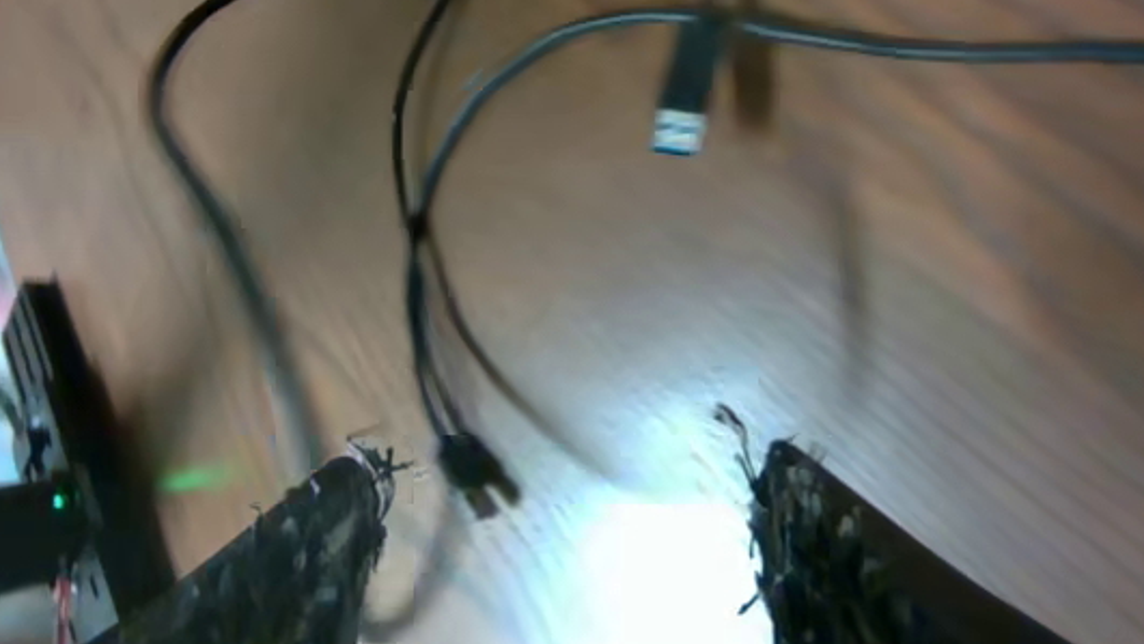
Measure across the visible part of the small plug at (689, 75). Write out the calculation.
Physical size ≈ 4.4 cm
Edges: (675, 153), (700, 17)
Apparent size = sqrt((700 - 675)^2 + (153 - 17)^2) = 138 px
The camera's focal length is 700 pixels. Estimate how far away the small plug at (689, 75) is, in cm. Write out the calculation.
Distance = focal length * physical size / apparent size = 700 * 4.4 / 138 = 22.3 cm
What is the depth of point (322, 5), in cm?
34.8
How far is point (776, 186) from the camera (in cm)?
20.3
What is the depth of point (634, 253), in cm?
23.0
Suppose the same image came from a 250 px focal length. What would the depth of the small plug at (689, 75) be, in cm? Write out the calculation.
Distance = focal length * physical size / apparent size = 250 * 4.4 / 138 = 8.0 cm
